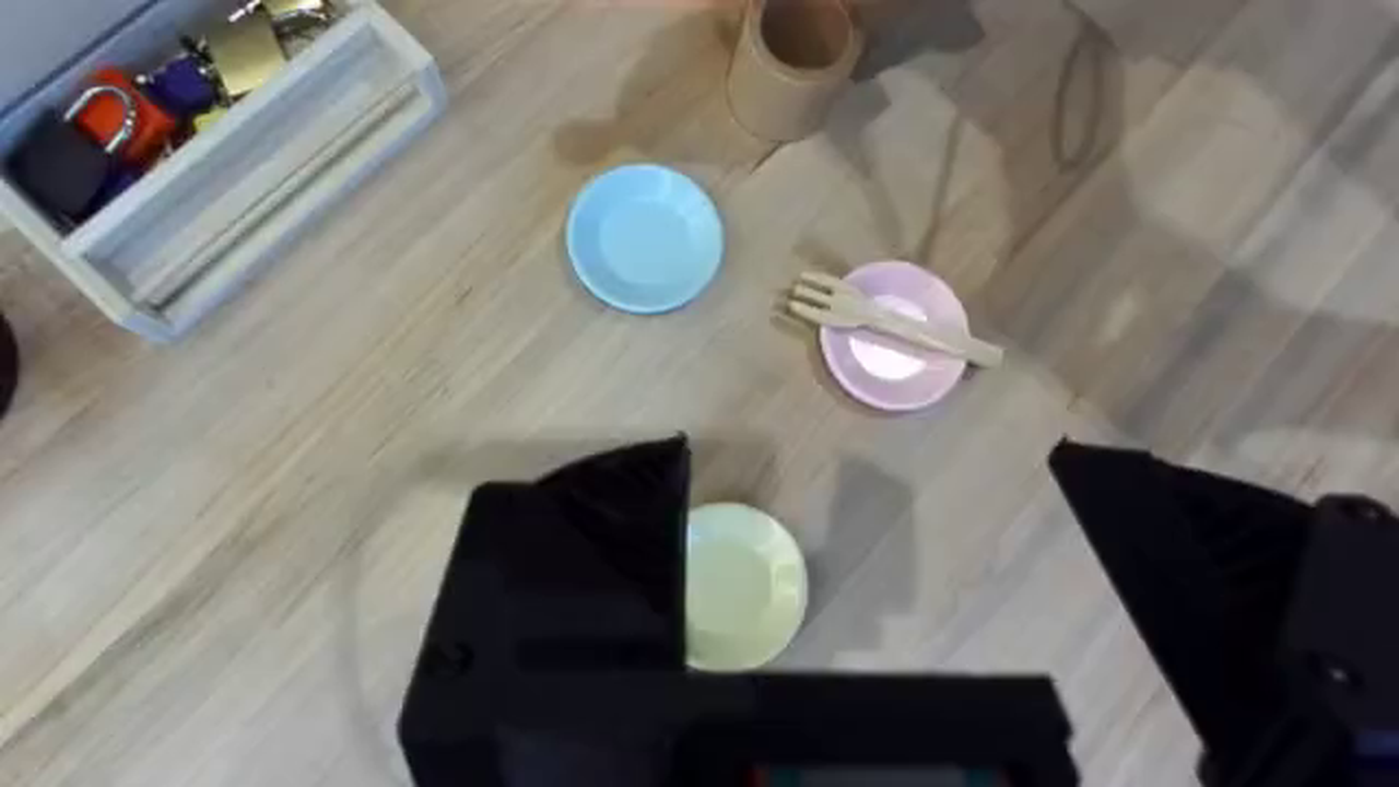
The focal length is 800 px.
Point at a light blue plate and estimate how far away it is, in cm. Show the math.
Pixel: (643, 217)
Opposite edges: (567, 239), (722, 239)
Span in pixels = 722 - 567 = 155 px
Real span ~ 7.9 cm
Distance from the camera = focal length * real span / span in pixels = 800 * 7.9 / 155 = 40.8 cm
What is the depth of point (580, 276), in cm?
39.8
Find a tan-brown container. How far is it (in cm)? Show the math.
Pixel: (798, 42)
Opposite edges: (738, 50), (847, 82)
Span in pixels = sqrt((847 - 738)**2 + (82 - 50)**2) = 114 px
Real span ~ 5.5 cm
Distance from the camera = focal length * real span / span in pixels = 800 * 5.5 / 114 = 38.6 cm
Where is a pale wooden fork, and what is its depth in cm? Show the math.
Pixel: (827, 302)
Opposite edges: (794, 290), (1001, 359)
Span in pixels = sqrt((1001 - 794)**2 + (359 - 290)**2) = 218 px
Real span ~ 11.3 cm
Distance from the camera = focal length * real span / span in pixels = 800 * 11.3 / 218 = 41.5 cm
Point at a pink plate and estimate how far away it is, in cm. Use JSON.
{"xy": [897, 374], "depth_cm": 41.4}
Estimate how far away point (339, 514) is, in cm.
37.8
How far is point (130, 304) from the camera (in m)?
0.35
